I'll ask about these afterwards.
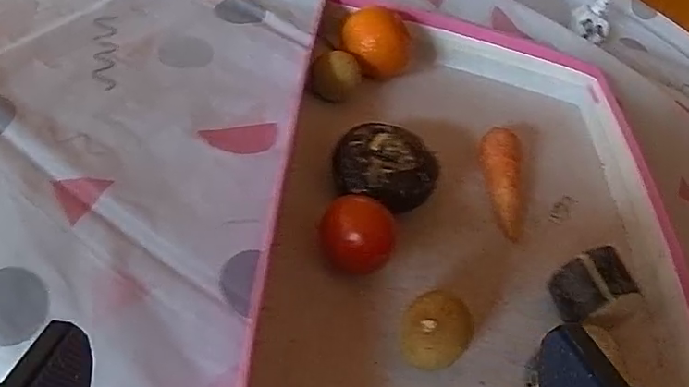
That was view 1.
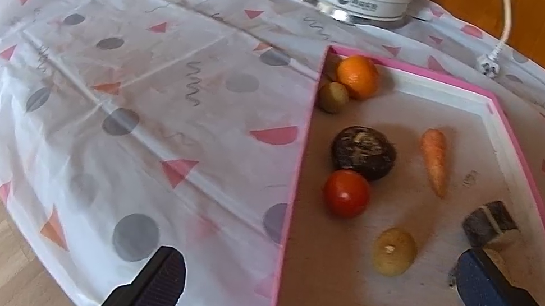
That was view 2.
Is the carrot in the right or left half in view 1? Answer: right
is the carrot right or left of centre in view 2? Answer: right
